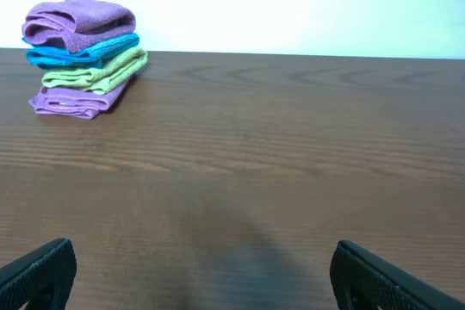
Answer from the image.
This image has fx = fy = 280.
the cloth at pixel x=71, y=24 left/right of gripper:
left
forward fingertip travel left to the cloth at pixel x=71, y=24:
32.9 cm
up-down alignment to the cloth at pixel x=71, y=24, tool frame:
up 6.6 cm
